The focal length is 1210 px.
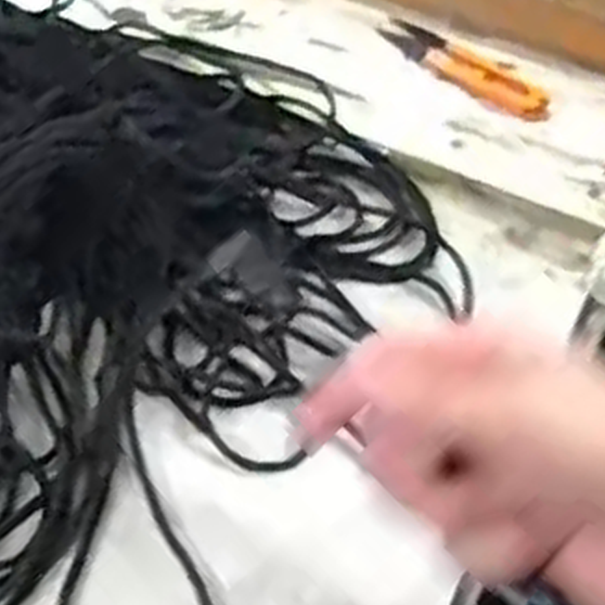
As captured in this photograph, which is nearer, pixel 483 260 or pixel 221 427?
pixel 221 427

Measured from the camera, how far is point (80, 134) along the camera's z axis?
49.6 cm

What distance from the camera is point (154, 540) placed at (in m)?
0.437

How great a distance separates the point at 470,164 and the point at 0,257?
0.710 feet

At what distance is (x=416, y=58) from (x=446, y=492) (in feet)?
1.003

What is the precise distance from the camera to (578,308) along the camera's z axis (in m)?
0.525

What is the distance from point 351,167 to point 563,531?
252 mm

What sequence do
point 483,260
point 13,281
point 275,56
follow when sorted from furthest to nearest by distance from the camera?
point 275,56 > point 483,260 > point 13,281

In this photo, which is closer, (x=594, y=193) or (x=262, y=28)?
(x=594, y=193)

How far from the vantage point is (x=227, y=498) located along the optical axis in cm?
44.7

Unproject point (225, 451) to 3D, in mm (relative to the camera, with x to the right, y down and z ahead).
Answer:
(-28, 55, 461)

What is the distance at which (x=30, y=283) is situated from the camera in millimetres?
484

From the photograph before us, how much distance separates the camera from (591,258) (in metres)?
0.532

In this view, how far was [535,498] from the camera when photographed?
353mm

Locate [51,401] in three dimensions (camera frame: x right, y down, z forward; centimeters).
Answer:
(-9.5, 3.7, 47.1)

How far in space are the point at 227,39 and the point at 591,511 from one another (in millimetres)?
349

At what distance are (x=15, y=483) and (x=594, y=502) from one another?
211 millimetres

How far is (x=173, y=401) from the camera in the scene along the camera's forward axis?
18.74 inches

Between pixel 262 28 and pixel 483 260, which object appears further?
pixel 262 28

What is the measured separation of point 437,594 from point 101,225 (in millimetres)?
200

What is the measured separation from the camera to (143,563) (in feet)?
1.415

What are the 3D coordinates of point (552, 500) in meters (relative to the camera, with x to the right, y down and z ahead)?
(0.072, 0.056, 0.351)

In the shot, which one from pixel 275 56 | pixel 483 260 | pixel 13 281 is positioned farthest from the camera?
pixel 275 56
